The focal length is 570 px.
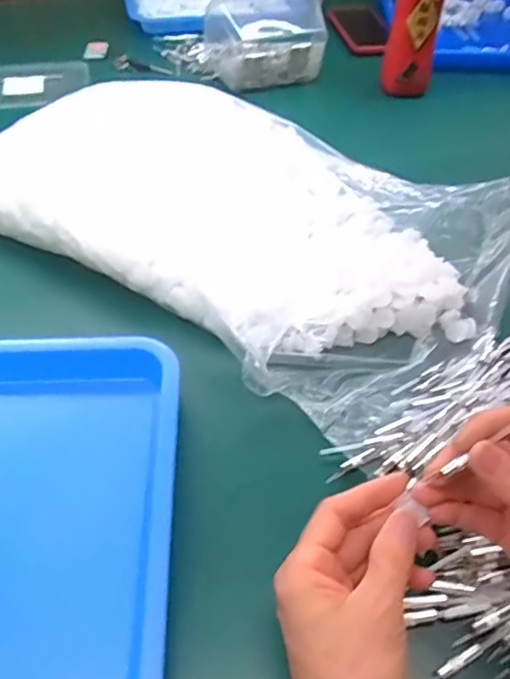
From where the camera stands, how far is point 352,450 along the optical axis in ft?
1.328

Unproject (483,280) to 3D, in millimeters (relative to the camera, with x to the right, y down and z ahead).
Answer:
(208, -53, 513)

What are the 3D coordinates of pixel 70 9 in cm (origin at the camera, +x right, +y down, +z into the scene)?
(-37.5, -67.4, 116.6)

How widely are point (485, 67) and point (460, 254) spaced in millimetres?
580

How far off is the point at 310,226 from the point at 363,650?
39.4 centimetres

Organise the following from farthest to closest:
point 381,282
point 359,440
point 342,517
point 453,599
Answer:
point 381,282, point 359,440, point 453,599, point 342,517

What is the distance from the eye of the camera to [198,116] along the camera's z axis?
1.901ft

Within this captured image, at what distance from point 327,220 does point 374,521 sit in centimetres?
32.4

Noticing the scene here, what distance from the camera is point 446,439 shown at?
1.279 ft

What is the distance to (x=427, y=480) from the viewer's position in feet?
0.972

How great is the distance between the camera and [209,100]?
584 millimetres

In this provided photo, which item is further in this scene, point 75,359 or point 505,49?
point 505,49

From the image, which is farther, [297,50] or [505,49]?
[505,49]

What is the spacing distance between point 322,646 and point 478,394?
236mm

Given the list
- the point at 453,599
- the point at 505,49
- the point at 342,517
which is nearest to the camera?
the point at 342,517

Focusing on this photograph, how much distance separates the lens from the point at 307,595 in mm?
268

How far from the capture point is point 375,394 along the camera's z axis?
17.18 inches

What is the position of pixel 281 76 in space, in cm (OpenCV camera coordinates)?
(3.8, -37.3, 80.4)

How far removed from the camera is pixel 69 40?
46.75 inches

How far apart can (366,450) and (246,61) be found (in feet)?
1.924

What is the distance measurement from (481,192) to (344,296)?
15.8 centimetres

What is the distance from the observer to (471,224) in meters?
0.519

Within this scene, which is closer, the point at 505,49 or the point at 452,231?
the point at 452,231
